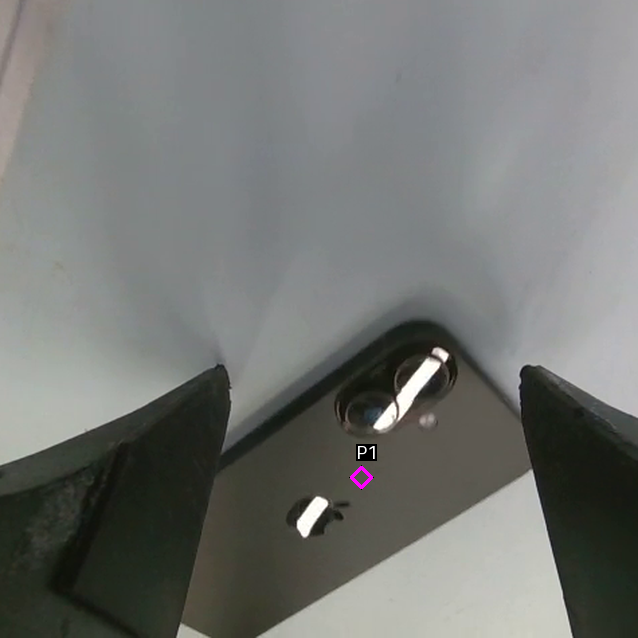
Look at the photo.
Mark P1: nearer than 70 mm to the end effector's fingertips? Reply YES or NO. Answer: YES
